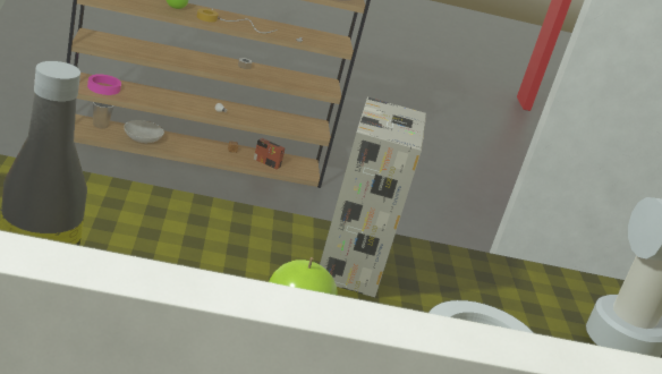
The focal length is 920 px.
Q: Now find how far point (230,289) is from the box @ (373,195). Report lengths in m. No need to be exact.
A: 0.6
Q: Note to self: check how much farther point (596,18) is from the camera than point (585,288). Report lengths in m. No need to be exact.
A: 1.1
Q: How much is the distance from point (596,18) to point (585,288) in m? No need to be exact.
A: 1.3
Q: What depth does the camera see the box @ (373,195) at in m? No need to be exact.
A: 0.9
